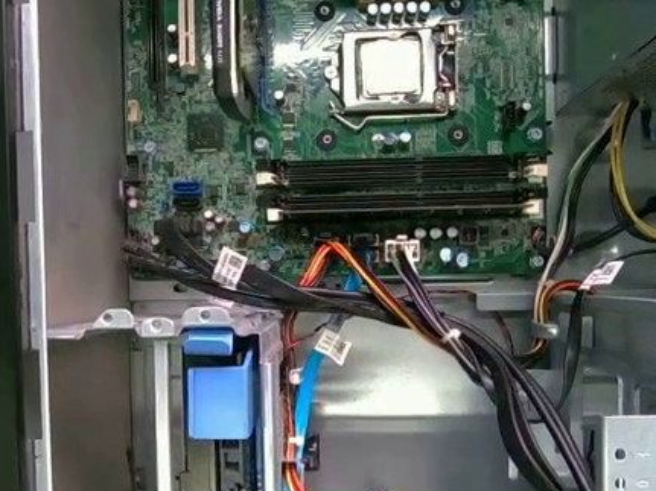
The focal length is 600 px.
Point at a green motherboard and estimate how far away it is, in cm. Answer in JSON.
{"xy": [335, 82], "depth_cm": 34.7}
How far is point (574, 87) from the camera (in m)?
0.322
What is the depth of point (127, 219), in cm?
35.7
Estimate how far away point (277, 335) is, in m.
0.283
